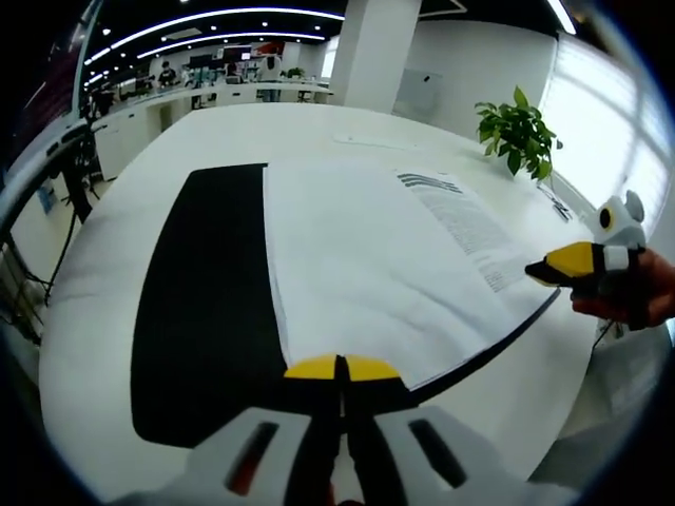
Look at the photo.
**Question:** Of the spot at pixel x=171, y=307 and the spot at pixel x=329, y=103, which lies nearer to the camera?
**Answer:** The spot at pixel x=171, y=307

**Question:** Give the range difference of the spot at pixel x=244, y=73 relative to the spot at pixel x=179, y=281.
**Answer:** 2.51 m

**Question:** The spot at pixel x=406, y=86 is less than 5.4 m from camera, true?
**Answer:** Yep

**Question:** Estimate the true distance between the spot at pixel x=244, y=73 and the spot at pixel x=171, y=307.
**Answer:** 4.35 m

